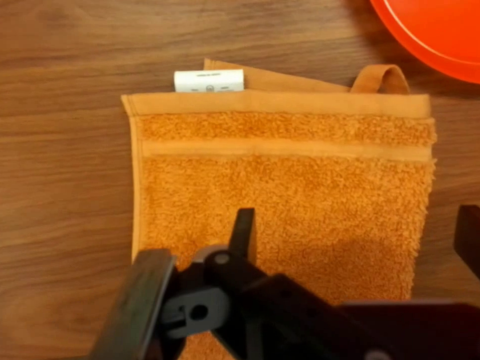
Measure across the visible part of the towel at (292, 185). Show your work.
True size: about 19.4 cm
Endpoints: (134, 188), (431, 183)
Size in the image = sqrt((431 - 134)^2 + (188 - 183)^2) = 297 px
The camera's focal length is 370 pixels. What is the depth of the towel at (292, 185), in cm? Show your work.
Distance = focal length * true size / size in the image = 370 * 19.4 / 297 = 24.2 cm
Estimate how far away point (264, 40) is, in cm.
23.5
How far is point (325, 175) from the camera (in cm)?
24.0
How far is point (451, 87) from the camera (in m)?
0.245
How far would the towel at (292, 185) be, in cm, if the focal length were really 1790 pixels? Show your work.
Distance = focal length * true size / size in the image = 1790 * 19.4 / 297 = 116.9 cm
